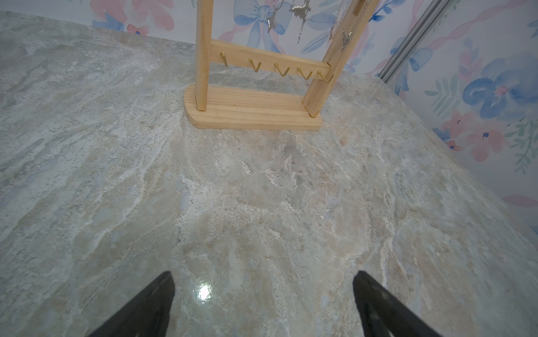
**Is the jewelry display stand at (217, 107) less than 20 cm away from the gripper tips or not? Yes or no?**
No.

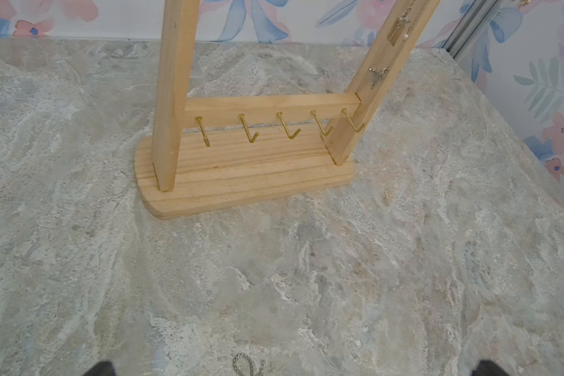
**Is the pine jewelry display stand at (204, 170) less than 20 cm away from the gripper tips or not? Yes or no?**
No.

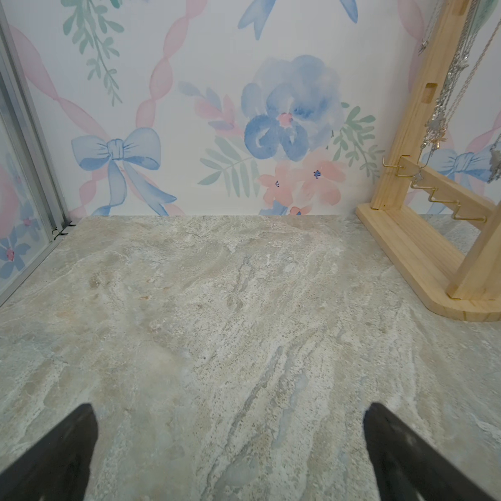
**Is the jewelry display stand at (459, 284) less than 12 cm away from the gripper tips or not? Yes or no?**
No.

